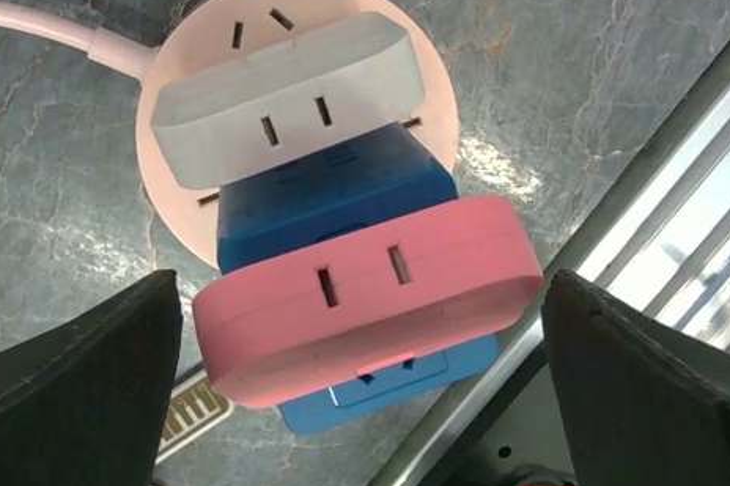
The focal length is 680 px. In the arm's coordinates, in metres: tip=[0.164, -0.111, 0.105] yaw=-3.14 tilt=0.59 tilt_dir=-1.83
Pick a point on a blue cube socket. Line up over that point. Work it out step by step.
Blue cube socket: pixel (329, 408)
Going straight down, the gripper lands at: (362, 283)
Error right in the picture ≈ -0.007 m
Error up in the picture ≈ -0.038 m
Picture right, in the arm's axes = (cos(yaw), sin(yaw)) = (cos(-3.14), sin(-3.14)) = (-1.000, -0.002)
Picture up, in the arm's axes = (-sin(yaw), cos(yaw)) = (0.002, -1.000)
Move = error right × picture right + error up × picture up = -0.007 × (-1.000, -0.002) + (-0.038) × (0.002, -1.000) = (0.007, 0.038) m
Goal = tip + move = (0.164, -0.111) + (0.007, 0.038) = (0.171, -0.073) m
Length of the move = √(0.007² + 0.038²) = 0.039 m
Lined up already (within 0.02 m)? 0.039 ≥ 0.02, so no
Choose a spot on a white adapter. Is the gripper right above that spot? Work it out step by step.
White adapter: pixel (301, 95)
Going straight down, the gripper lands at: (362, 283)
Error right in the picture ≈ -0.011 m
Error up in the picture ≈ 0.039 m
Picture right, in the arm's axes = (cos(yaw), sin(yaw)) = (cos(-3.14), sin(-3.14)) = (-1.000, -0.002)
Picture up, in the arm's axes = (-sin(yaw), cos(yaw)) = (0.002, -1.000)
Move = error right × picture right + error up × picture up = -0.011 × (-1.000, -0.002) + 0.039 × (0.002, -1.000) = (0.011, -0.039) m
Goal = tip + move = (0.164, -0.111) + (0.011, -0.039) = (0.175, -0.150) m
Length of the move = √(0.011² + (-0.039)²) = 0.041 m
Lined up (within 0.02 m)? 0.041 ≥ 0.02, so no
